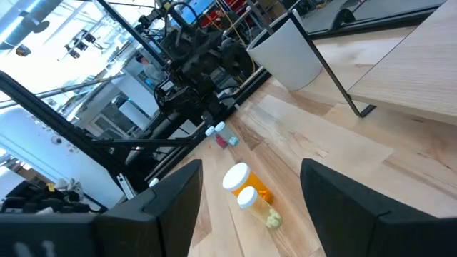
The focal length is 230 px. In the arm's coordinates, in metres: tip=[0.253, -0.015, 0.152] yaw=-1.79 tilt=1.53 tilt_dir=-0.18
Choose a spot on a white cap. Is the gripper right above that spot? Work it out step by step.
White cap: pixel (237, 175)
Going straight down, the gripper lands: below the image
Offset right in the image ≈ -0.082 m
Offset up in the image ≈ 0.167 m
Image right, in the arm's axes = (cos(yaw), sin(yaw)) = (cos(-1.79), sin(-1.79)) = (-0.217, -0.976)
Image up, in the arm's axes = (-sin(yaw), cos(yaw)) = (0.976, -0.217)
Move = offset right · image right + offset up · image up = -0.082 · (-0.217, -0.976) + 0.167 · (0.976, -0.217) = (0.181, 0.044) m
New position = tip + move = (0.253, -0.015) + (0.181, 0.044) = (0.434, 0.029) m
Length of the move = √(0.181² + 0.044²) = 0.186 m
Lined up (within 0.02 m)? 0.186 ≥ 0.02, so no
